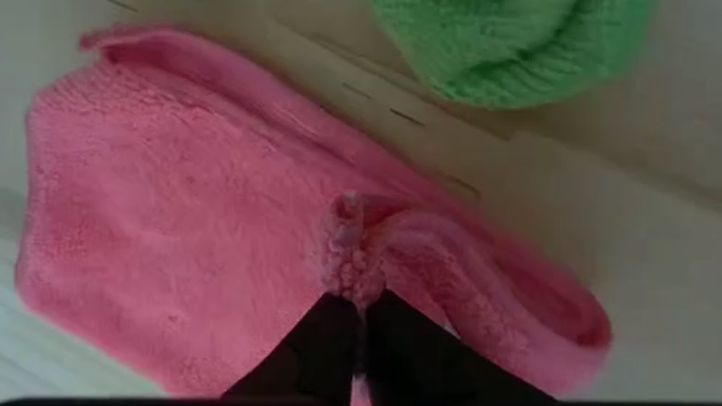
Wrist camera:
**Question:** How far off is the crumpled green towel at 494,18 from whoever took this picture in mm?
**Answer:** around 87 mm

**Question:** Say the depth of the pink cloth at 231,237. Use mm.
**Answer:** around 155 mm

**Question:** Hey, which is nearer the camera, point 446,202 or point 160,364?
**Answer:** point 446,202

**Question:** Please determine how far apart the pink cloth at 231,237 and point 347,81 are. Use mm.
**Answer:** around 64 mm

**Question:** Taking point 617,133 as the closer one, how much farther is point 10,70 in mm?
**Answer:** around 47 mm

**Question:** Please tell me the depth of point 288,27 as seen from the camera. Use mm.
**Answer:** around 129 mm

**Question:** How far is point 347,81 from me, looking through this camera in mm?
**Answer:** around 131 mm

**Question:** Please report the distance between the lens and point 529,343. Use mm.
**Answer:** around 130 mm

